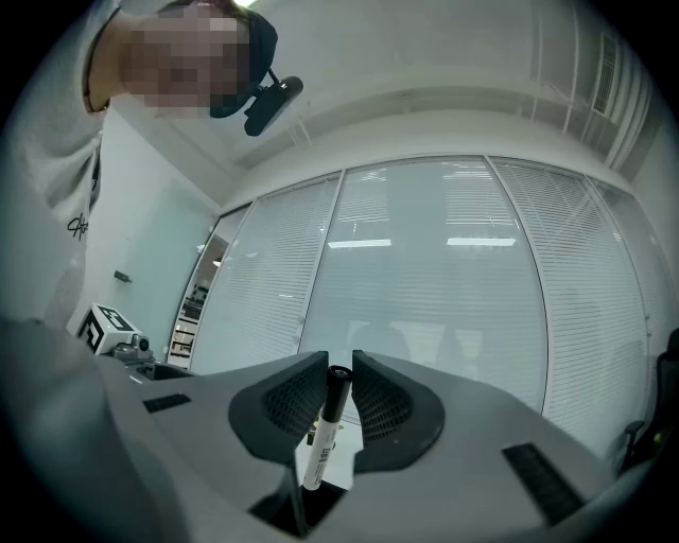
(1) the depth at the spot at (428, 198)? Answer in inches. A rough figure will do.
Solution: The spot at (428, 198) lies at roughly 31 in from the camera.
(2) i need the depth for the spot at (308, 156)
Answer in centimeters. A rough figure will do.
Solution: The camera is separated from the spot at (308, 156) by 159 cm.
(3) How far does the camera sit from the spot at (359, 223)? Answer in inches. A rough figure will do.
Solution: The spot at (359, 223) is at a depth of 35 in.
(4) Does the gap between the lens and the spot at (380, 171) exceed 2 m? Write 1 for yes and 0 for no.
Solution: 0
